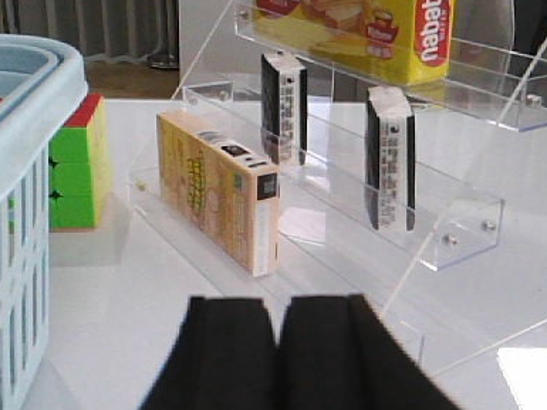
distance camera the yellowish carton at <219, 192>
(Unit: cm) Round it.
51 cm
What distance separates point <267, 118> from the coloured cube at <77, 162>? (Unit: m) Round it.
0.16 m
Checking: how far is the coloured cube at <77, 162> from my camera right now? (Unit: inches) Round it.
21 in
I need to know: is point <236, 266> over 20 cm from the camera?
yes
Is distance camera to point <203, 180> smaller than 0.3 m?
no
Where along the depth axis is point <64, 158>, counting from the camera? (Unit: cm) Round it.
54 cm
